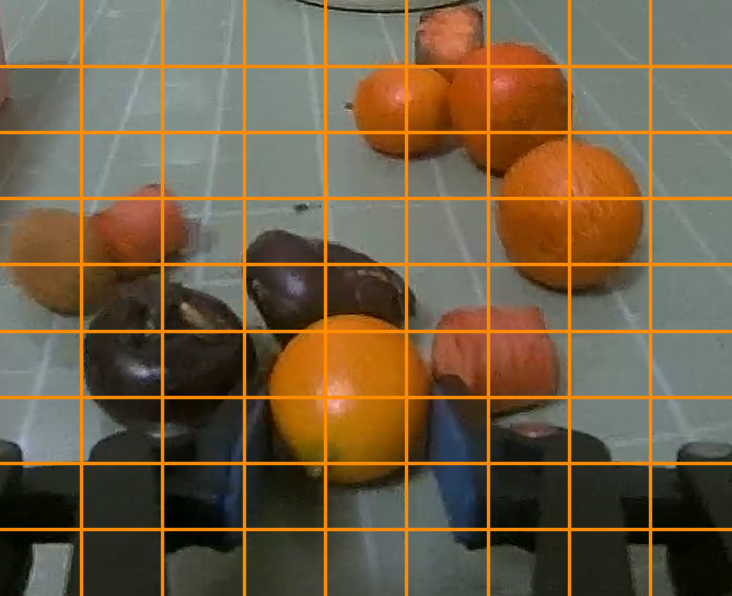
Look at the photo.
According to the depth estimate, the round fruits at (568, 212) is 7.5 inches from the camera.
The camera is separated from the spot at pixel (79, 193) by 9.8 inches.
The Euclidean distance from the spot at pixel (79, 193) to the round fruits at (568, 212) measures 6.1 inches.
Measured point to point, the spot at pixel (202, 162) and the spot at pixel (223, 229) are 1.7 inches apart.
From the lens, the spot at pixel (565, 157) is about 7.7 inches away.
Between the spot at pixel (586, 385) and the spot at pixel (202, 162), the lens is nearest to the spot at pixel (586, 385).
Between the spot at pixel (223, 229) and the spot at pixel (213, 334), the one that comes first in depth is the spot at pixel (213, 334).
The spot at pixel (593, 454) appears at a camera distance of 4.0 inches.
